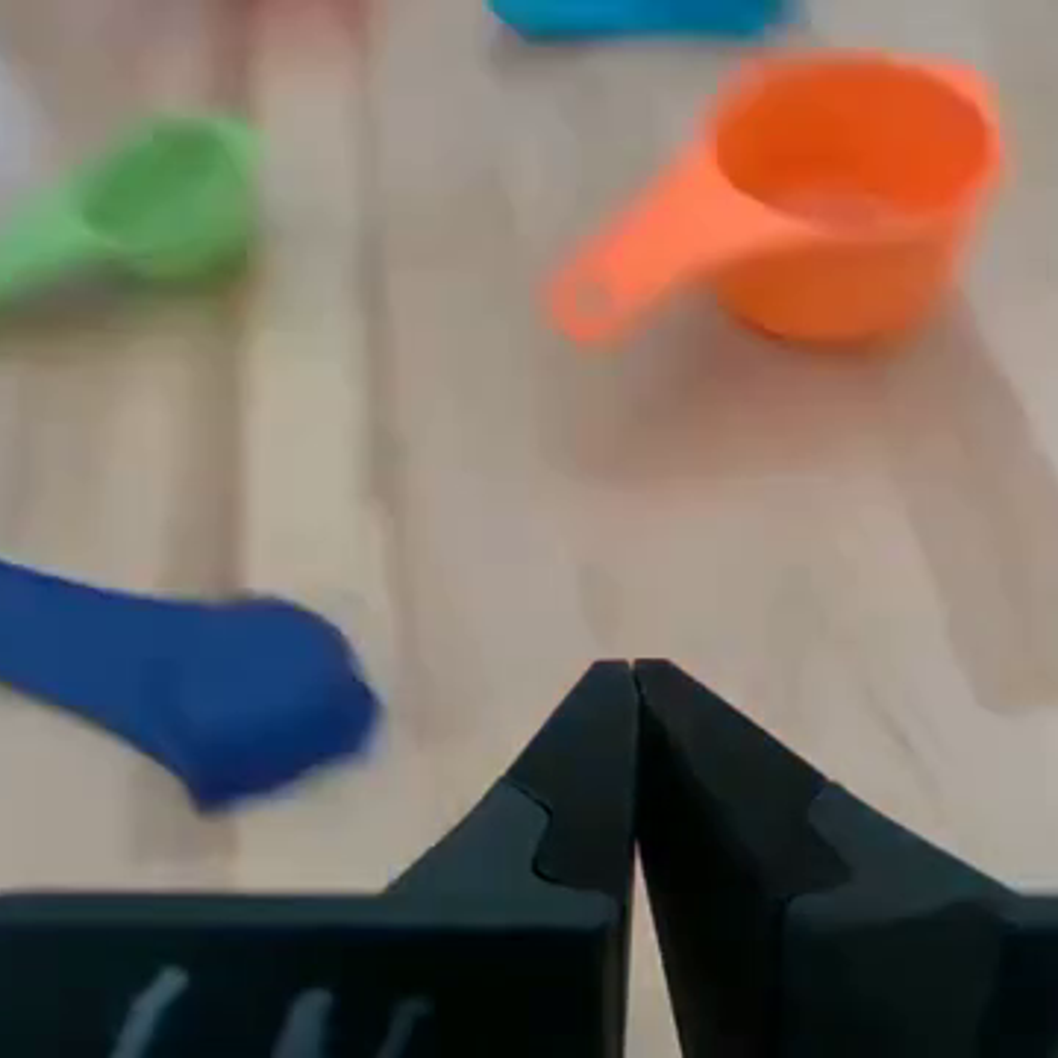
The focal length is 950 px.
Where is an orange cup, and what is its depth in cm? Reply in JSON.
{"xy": [806, 166], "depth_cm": 29.9}
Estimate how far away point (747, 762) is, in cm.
7.8
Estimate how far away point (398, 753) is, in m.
0.239
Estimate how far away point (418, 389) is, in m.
0.301
